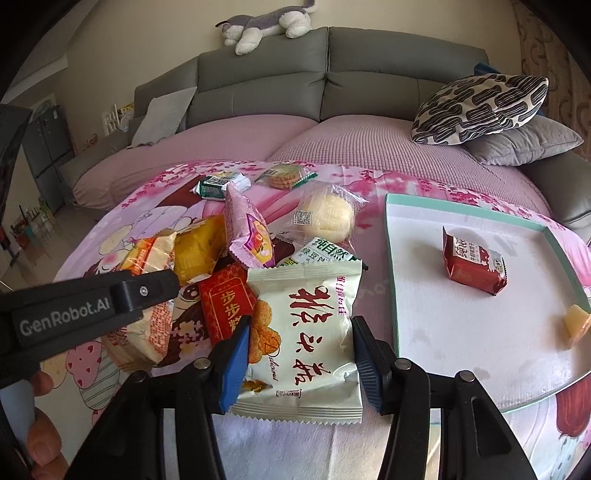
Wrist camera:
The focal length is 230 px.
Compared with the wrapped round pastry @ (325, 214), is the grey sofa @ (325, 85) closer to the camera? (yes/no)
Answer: No
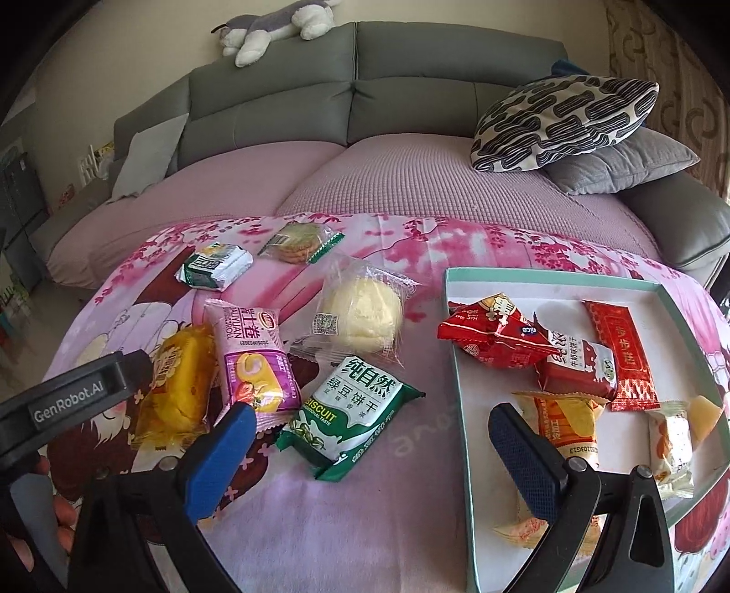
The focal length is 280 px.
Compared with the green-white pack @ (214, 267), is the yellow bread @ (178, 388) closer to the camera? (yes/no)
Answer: Yes
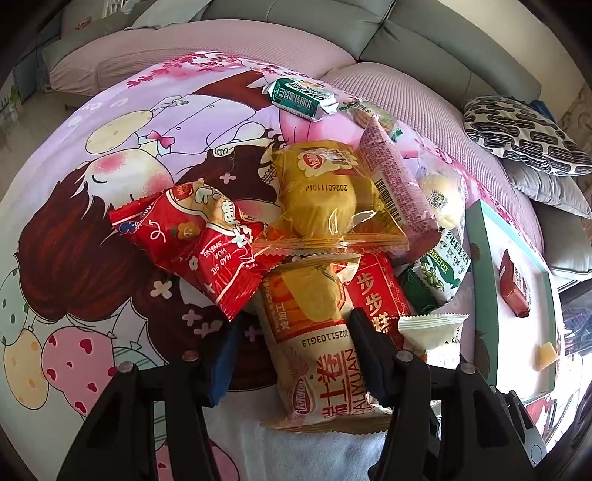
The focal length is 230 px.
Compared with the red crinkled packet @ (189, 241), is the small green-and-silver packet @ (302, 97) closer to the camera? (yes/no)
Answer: No
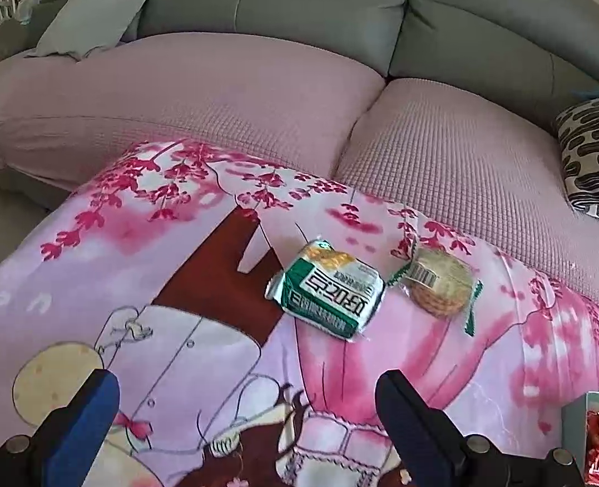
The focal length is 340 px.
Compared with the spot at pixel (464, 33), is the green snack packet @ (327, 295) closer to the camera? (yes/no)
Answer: Yes
